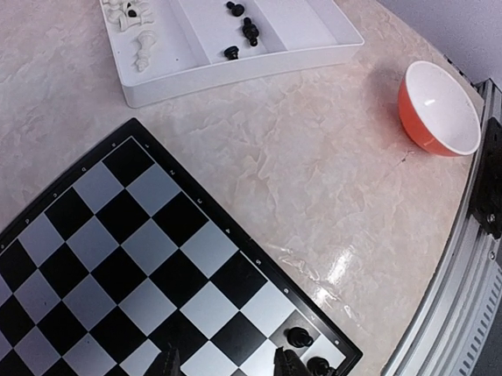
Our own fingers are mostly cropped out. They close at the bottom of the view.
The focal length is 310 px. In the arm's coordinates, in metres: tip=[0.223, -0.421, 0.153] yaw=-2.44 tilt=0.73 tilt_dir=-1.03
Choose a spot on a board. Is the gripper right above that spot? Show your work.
Board: pixel (123, 266)
Where the gripper would land: (202, 326)
Gap right in the picture ≈ -0.058 m
Gap up in the picture ≈ 0.044 m
Picture right, in the arm's axes = (cos(yaw), sin(yaw)) = (cos(-2.44), sin(-2.44)) = (-0.764, -0.645)
Picture up, in the arm's axes = (-sin(yaw), cos(yaw)) = (0.645, -0.764)
Move = gap right * picture right + gap up * picture up = -0.058 * (-0.764, -0.645) + 0.044 * (0.645, -0.764) = (0.073, 0.004) m
Goal = tip + move = (0.223, -0.421) + (0.073, 0.004) = (0.296, -0.417) m
Length of the move = sqrt(0.073^2 + 0.004^2) = 0.073 m
Lined up (within 0.02 m)? 0.073 >= 0.02, so no
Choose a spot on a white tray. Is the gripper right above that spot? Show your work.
White tray: pixel (306, 34)
Where the gripper would land: (202, 326)
Gap right in the picture ≈ 0.125 m
Gap up in the picture ≈ 0.311 m
Picture right, in the arm's axes = (cos(yaw), sin(yaw)) = (cos(-2.44), sin(-2.44)) = (-0.764, -0.645)
Picture up, in the arm's axes = (-sin(yaw), cos(yaw)) = (0.645, -0.764)
Move = gap right * picture right + gap up * picture up = 0.125 * (-0.764, -0.645) + 0.311 * (0.645, -0.764) = (0.105, -0.318) m
Goal = tip + move = (0.223, -0.421) + (0.105, -0.318) = (0.328, -0.739) m
Length of the move = sqrt(0.105^2 + (-0.318)^2) = 0.335 m
Lined up (within 0.02 m)? 0.335 >= 0.02, so no
